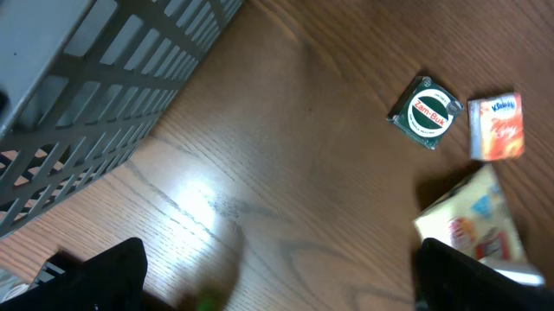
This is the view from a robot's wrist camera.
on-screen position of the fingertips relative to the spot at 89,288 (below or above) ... Above.
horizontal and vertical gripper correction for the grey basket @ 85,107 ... Left by 10.1 centimeters / up by 3.1 centimeters.
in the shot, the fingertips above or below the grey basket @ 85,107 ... Below.
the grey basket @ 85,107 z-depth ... 14.6 centimeters.
